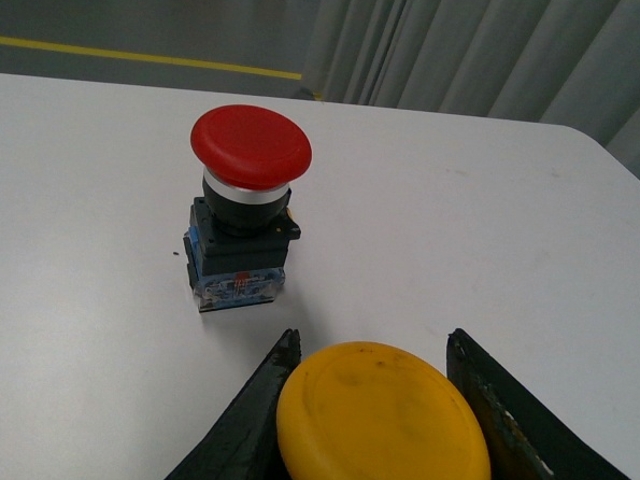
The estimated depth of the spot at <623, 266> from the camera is 27.6 cm.
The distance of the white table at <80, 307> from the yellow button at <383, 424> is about 13.4 cm.
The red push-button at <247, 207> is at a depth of 13.4 cm.
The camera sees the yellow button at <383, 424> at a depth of 6.9 cm.
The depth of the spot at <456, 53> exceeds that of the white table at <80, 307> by 84.3 cm.
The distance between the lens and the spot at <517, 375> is 19.1 cm.
